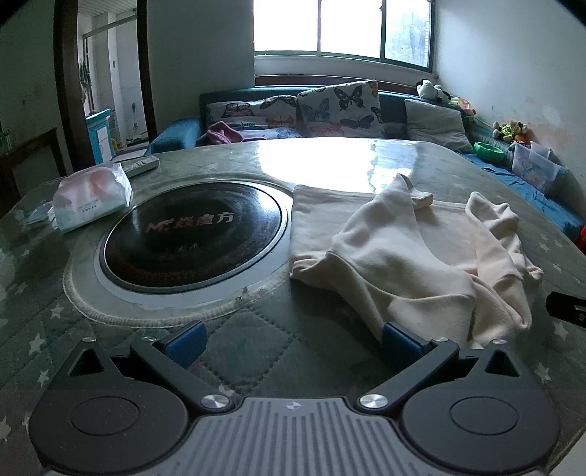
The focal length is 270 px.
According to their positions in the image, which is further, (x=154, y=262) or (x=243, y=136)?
(x=243, y=136)

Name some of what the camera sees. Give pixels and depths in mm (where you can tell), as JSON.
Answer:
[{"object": "cream garment", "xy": [403, 249]}, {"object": "cooktop", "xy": [192, 236], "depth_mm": 271}]

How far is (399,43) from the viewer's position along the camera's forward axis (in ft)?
6.60

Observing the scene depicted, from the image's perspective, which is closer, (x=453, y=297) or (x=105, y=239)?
(x=453, y=297)

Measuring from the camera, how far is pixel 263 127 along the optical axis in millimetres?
1594

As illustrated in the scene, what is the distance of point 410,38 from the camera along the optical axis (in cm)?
197.0

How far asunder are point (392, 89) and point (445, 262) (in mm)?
2494

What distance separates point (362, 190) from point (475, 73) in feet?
8.58

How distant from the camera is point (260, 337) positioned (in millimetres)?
176

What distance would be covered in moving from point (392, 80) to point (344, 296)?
2887 mm

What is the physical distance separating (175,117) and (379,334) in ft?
6.58

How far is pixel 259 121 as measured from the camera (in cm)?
157.4

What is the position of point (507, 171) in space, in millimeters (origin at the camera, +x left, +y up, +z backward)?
(-1532, 626, -1432)

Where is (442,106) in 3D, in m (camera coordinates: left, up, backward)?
(-1.231, 1.255, -1.737)

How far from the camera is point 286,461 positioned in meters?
0.04

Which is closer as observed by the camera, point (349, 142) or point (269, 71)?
point (349, 142)

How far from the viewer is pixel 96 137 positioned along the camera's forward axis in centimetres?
204.4

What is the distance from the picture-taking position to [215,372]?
0.15 m
